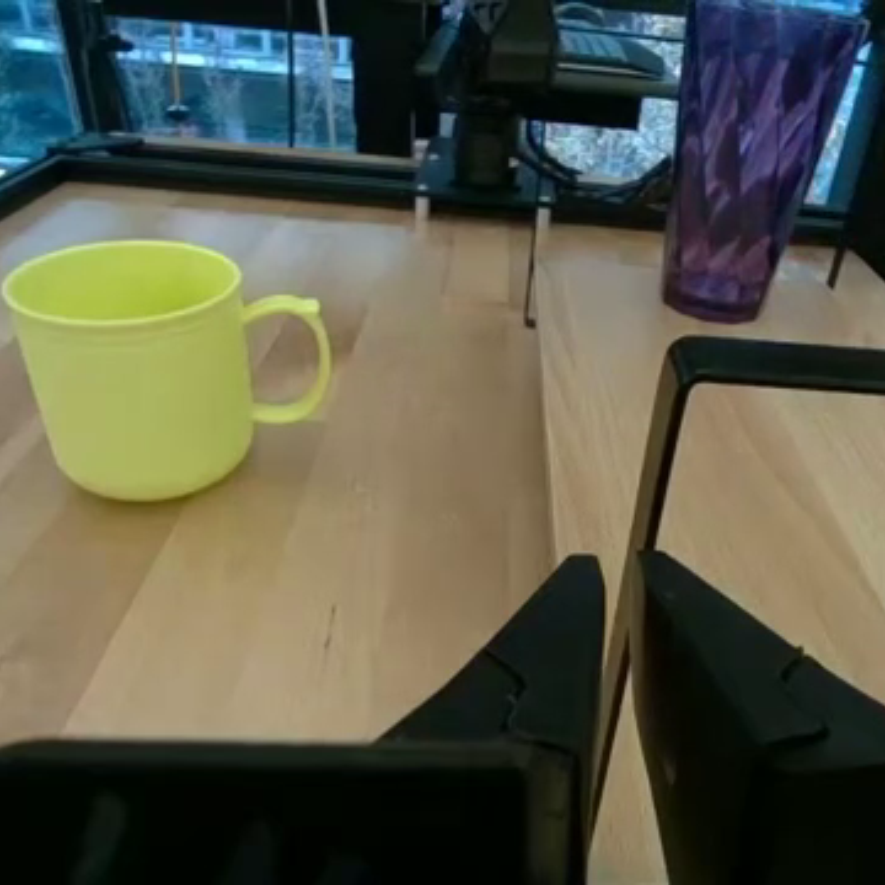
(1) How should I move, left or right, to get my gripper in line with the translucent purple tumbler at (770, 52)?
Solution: Right.
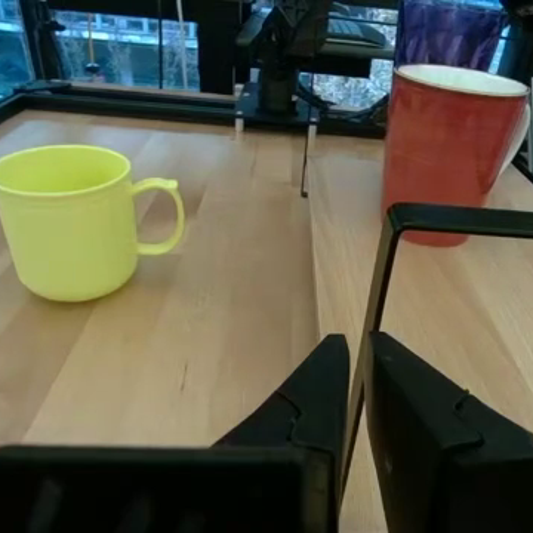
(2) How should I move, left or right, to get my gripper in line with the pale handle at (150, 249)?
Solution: Left.
